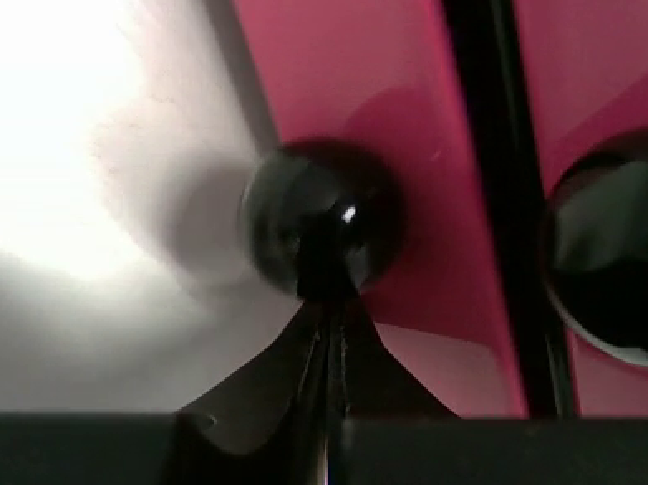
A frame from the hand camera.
Is the gap between the camera and point (448, 139) smaller than 2 inches?
no
In the actual world, point (232, 154) is how far from point (163, 194) in inches? Leave out the unit.
0.7
What's the depth to point (108, 90) in inches? Leave out the unit.
4.9
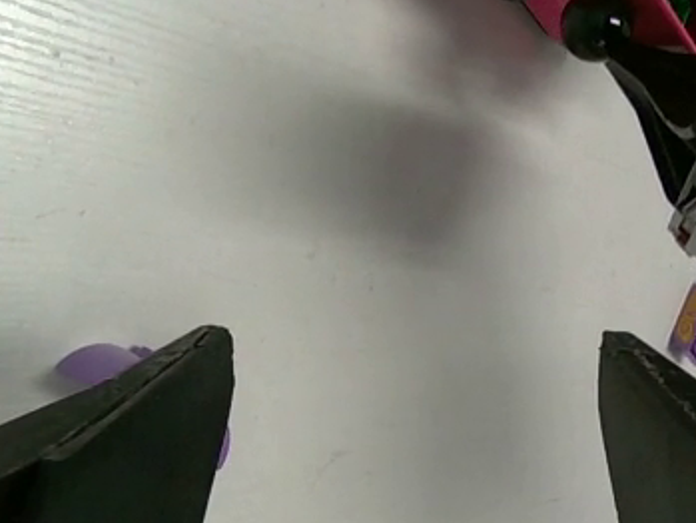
Is the gap between the camera and point (561, 336) smaller than 40 inches?
yes
In the actual world, point (30, 216) is how far from point (693, 268) in inches? Leave out the unit.
19.5
What's the depth to point (693, 268) in inches? Leave out the unit.
23.4
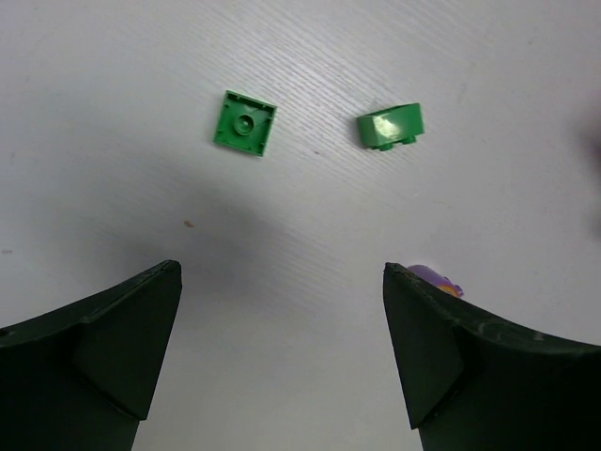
Is the gap between the camera and point (554, 343) smaller than 5 inches?
yes
In the actual world, point (443, 199) is how far from point (136, 366) in inches? Leave out the unit.
9.5
What's the depth to point (539, 328) in inches? Leave out the unit.
12.7
